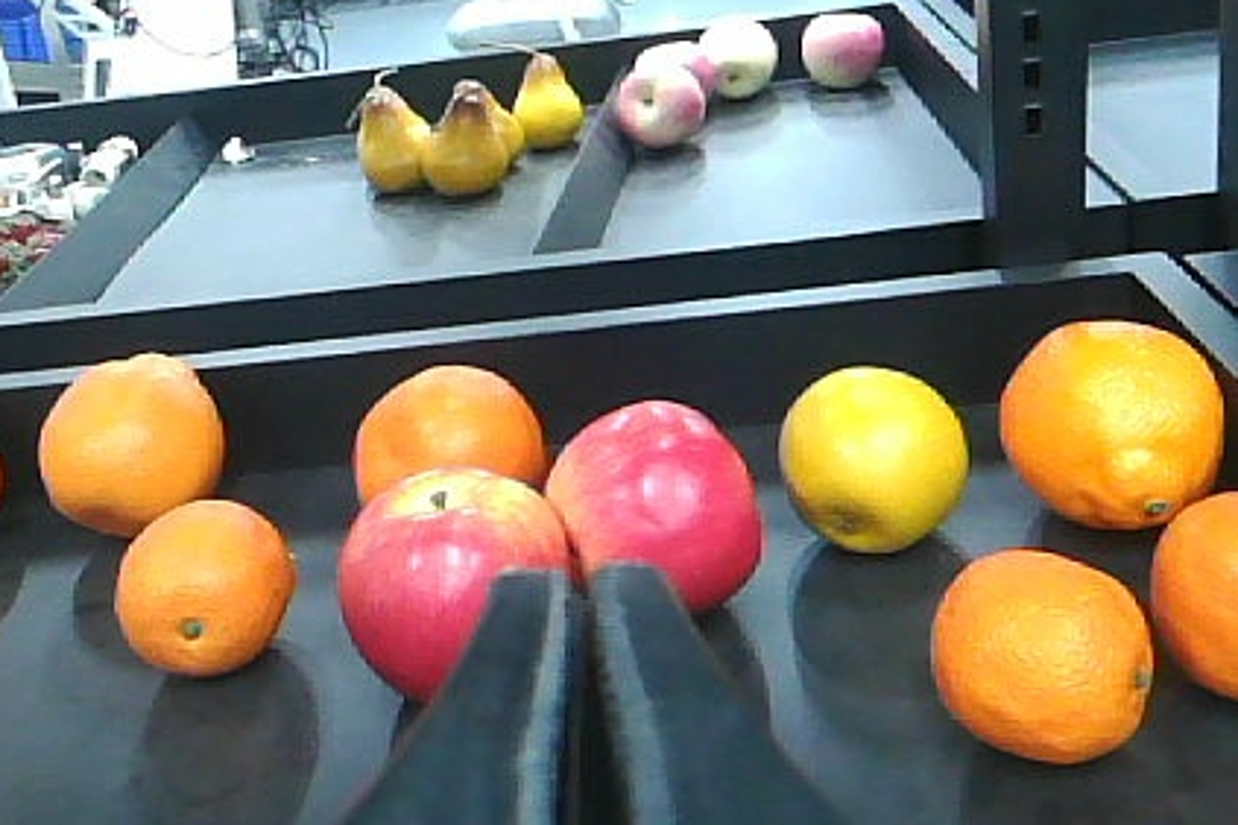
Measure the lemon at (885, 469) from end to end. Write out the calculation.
Real size ≈ 8.2 cm
Edge pixels: (806, 390), (938, 522)
Size in the image = √((938 - 806)² + (522 - 390)²) = 187 px
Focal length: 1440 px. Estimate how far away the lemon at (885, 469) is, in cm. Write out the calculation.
Distance = focal length · real size / size in the image = 1440 · 8.2 / 187 = 63.1 cm
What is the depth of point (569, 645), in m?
0.102
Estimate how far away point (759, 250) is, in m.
0.890
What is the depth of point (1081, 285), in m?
0.773
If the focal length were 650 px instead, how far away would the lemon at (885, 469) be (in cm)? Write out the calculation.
Distance = focal length · real size / size in the image = 650 · 8.2 / 187 = 28.5 cm
